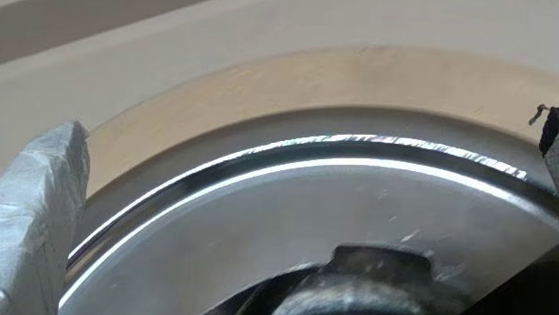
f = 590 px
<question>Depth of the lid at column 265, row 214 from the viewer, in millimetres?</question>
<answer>About 180 mm.</answer>
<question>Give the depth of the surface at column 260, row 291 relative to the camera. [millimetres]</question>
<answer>170 mm or so.</answer>
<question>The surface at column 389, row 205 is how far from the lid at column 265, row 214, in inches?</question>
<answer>It's about 1.5 in.</answer>
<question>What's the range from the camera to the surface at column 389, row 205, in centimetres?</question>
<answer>17.7 cm or so.</answer>
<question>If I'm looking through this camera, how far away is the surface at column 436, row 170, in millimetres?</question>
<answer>Approximately 178 mm.</answer>
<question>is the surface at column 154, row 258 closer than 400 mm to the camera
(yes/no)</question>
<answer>yes</answer>
